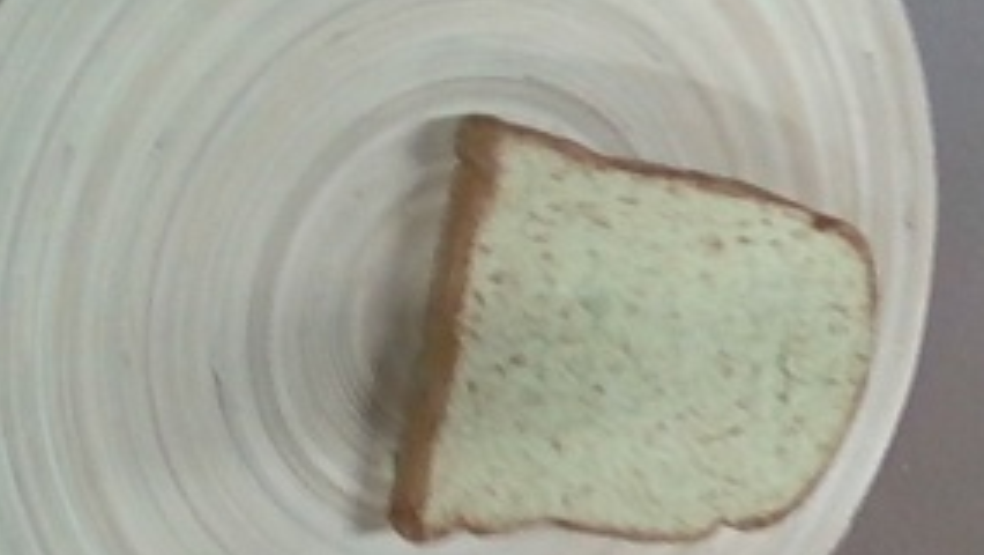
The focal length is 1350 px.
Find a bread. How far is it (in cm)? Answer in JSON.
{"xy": [649, 338], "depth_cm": 39.9}
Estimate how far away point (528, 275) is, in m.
0.375
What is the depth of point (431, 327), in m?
0.374
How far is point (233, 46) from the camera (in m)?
0.315
